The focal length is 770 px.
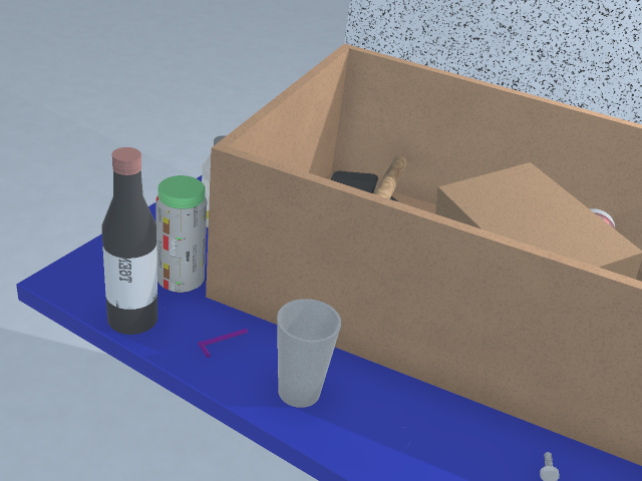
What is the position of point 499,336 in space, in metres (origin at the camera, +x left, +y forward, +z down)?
(-0.194, 0.836, 0.105)

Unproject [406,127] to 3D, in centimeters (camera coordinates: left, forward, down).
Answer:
(-13.3, 119.0, -17.5)

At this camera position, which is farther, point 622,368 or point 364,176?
point 364,176

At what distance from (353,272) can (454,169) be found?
0.390m

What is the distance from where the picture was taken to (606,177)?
1100 mm

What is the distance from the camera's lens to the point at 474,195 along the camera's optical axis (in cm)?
96.1

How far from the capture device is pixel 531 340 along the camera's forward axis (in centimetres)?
82.2

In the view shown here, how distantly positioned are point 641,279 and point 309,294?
534 millimetres

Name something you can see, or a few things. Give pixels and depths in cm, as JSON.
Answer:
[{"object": "bottle", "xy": [129, 250], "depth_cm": 85.0}, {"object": "jar", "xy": [181, 232], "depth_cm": 93.4}, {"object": "hex key", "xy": [219, 339], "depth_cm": 92.7}, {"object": "cup", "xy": [305, 355], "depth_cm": 80.1}]

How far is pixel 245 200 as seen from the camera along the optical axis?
886 millimetres

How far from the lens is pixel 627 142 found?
1063mm

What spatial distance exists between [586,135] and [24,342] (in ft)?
5.577

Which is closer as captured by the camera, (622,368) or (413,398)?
(622,368)

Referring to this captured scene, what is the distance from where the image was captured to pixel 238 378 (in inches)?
34.83

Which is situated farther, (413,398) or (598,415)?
(413,398)

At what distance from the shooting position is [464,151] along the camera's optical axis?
117.0 centimetres

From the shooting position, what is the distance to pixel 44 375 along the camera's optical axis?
2.094 meters

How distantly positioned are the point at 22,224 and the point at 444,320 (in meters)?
2.125
